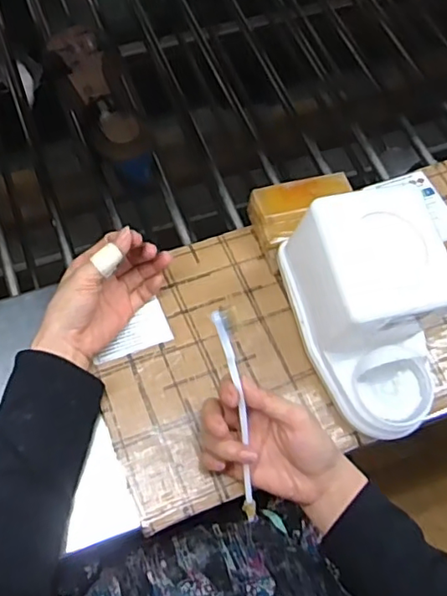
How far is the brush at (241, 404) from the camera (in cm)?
45.4
